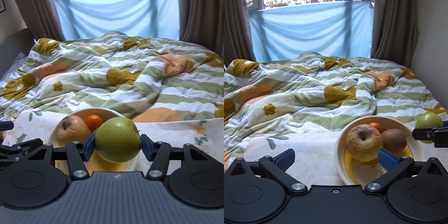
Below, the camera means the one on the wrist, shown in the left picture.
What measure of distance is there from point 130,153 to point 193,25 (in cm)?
122.3

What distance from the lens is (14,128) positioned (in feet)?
1.13

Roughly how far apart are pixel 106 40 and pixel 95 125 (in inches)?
37.09

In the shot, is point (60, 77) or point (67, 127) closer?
point (67, 127)

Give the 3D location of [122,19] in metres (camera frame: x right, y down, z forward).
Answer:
(0.103, -0.939, 1.055)

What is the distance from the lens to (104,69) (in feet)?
2.18

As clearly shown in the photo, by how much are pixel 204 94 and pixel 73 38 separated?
149.3 cm

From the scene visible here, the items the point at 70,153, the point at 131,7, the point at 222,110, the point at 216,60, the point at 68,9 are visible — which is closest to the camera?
the point at 70,153

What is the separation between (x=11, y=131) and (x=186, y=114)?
62.8 centimetres

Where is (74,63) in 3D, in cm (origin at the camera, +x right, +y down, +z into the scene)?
(-25.3, -32.7, 80.1)

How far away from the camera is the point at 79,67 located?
0.79 m

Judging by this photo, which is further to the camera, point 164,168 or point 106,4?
point 106,4

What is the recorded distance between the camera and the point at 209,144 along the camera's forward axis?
212mm

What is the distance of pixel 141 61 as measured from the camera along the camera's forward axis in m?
0.72

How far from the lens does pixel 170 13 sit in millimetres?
869

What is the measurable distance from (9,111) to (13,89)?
193 mm

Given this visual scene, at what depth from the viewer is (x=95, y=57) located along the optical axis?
78.1 centimetres

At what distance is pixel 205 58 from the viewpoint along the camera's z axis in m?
0.64

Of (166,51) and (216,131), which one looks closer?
(216,131)

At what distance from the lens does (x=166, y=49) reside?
2.453 ft

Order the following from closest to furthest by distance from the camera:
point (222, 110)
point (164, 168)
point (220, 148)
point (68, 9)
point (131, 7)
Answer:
1. point (164, 168)
2. point (220, 148)
3. point (222, 110)
4. point (131, 7)
5. point (68, 9)

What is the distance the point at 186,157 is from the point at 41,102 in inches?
30.32

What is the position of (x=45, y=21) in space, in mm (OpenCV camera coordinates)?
(-744, -970, 1001)
